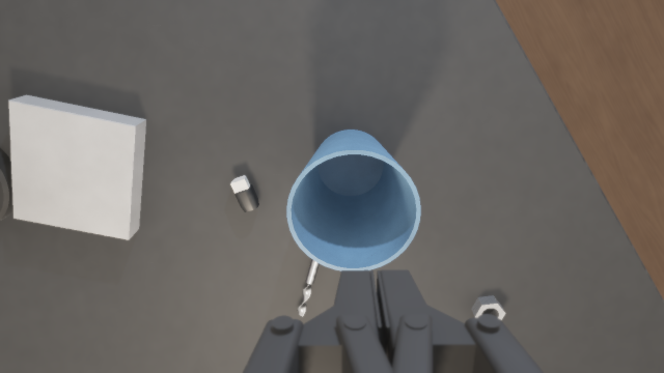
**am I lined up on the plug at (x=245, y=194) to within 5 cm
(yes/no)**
no

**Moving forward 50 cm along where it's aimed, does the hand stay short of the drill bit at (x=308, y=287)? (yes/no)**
no

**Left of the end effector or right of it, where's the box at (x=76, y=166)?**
left

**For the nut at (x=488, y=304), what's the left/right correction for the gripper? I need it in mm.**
right 138

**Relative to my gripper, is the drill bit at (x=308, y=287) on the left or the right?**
left

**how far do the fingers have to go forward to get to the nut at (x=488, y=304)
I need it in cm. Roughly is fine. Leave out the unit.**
28

